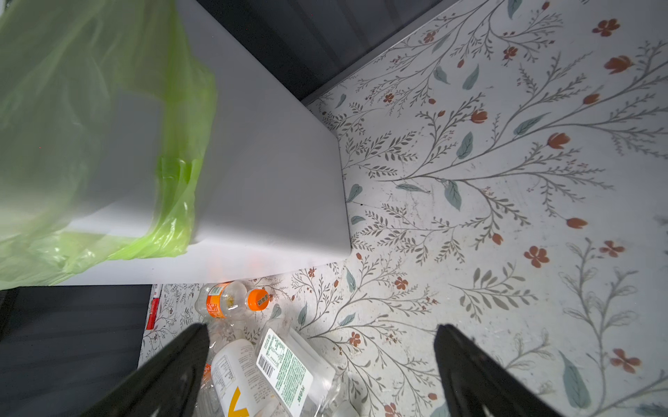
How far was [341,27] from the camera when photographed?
1.260ft

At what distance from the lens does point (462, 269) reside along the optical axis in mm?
243

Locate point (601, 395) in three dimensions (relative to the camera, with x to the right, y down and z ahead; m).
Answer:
(0.206, 0.132, 0.173)

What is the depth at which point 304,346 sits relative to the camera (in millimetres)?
327

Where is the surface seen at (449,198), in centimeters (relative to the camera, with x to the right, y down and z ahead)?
(14.5, -0.5, 26.6)

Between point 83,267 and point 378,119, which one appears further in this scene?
point 378,119

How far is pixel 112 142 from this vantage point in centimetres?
12.7

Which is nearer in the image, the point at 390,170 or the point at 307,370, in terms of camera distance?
the point at 307,370

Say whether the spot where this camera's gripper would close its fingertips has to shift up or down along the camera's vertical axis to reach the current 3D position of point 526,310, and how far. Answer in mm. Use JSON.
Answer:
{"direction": "down", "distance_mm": 38}

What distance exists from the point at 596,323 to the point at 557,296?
25 mm

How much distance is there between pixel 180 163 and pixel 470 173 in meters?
0.28

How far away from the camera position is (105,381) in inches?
25.07

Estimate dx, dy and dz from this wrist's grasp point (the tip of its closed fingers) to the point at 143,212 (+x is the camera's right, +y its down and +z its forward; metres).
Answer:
(-0.100, -0.046, 0.039)

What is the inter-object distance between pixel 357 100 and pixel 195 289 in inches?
20.92

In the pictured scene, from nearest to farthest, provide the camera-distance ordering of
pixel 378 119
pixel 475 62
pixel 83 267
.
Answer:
pixel 83 267
pixel 475 62
pixel 378 119

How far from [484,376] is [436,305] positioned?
20.6cm

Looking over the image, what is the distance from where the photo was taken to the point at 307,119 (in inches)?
12.64

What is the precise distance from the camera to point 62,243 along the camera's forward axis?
0.401ft

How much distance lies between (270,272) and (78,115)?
0.29 metres

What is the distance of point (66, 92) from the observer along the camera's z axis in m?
0.12

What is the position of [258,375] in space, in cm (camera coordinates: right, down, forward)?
(-9.1, 23.0, 33.4)

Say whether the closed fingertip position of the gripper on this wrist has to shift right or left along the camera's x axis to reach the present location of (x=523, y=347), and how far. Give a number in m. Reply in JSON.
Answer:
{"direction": "right", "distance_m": 0.176}

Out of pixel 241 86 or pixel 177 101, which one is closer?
pixel 177 101

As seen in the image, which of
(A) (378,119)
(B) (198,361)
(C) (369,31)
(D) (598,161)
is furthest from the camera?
(C) (369,31)

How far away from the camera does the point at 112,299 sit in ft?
2.27

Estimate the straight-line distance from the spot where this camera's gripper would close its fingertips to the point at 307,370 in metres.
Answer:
0.23

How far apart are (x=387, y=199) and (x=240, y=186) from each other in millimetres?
197
